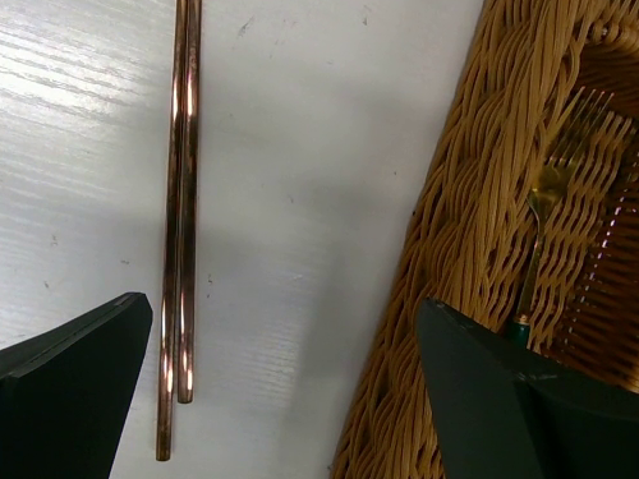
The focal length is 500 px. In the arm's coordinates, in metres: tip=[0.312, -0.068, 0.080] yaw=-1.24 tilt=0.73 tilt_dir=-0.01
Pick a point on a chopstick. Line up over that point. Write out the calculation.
Chopstick: at (184, 137)
Spot straight below the gripper: (238, 257)
Gap right in the picture ≈ -0.021 m
Gap up in the picture ≈ 0.050 m
Picture right, in the arm's axes = (cos(yaw), sin(yaw)) = (cos(-1.24), sin(-1.24)) = (0.325, -0.946)
Picture up, in the arm's axes = (-sin(yaw), cos(yaw)) = (0.946, 0.325)
Move = gap right × picture right + gap up × picture up = -0.021 × (0.325, -0.946) + 0.050 × (0.946, 0.325) = (0.040, 0.036) m
Goal = tip + move = (0.312, -0.068) + (0.040, 0.036) = (0.352, -0.032) m
Distance to move = √(0.040² + 0.036²) = 0.054 m
Lined up before moving (within 0.02 m)? 0.054 ≥ 0.02, so no
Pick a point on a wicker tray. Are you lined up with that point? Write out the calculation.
Wicker tray: at (598, 13)
Spot straight below the gripper: (238, 257)
Gap right in the picture ≈ 0.113 m
Gap up in the picture ≈ 0.092 m
Picture right, in the arm's axes = (cos(yaw), sin(yaw)) = (cos(-1.24), sin(-1.24)) = (0.325, -0.946)
Picture up, in the arm's axes = (-sin(yaw), cos(yaw)) = (0.946, 0.325)
Move = gap right × picture right + gap up × picture up = 0.113 × (0.325, -0.946) + 0.092 × (0.946, 0.325) = (0.124, -0.077) m
Goal = tip + move = (0.312, -0.068) + (0.124, -0.077) = (0.436, -0.145) m
Distance to move = √(0.124² + (-0.077)²) = 0.146 m
Lined up (within 0.02 m)? 0.146 ≥ 0.02, so no
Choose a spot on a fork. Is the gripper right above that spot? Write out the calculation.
Fork: at (584, 113)
Spot straight below the gripper: (238, 257)
Gap right in the picture ≈ 0.160 m
Gap up in the picture ≈ 0.063 m
Picture right, in the arm's axes = (cos(yaw), sin(yaw)) = (cos(-1.24), sin(-1.24)) = (0.325, -0.946)
Picture up, in the arm's axes = (-sin(yaw), cos(yaw)) = (0.946, 0.325)
Move = gap right × picture right + gap up × picture up = 0.160 × (0.325, -0.946) + 0.063 × (0.946, 0.325) = (0.112, -0.131) m
Goal = tip + move = (0.312, -0.068) + (0.112, -0.131) = (0.424, -0.199) m
Distance to move = √(0.112² + (-0.131)²) = 0.172 m
Lined up (within 0.02 m)? 0.172 ≥ 0.02, so no
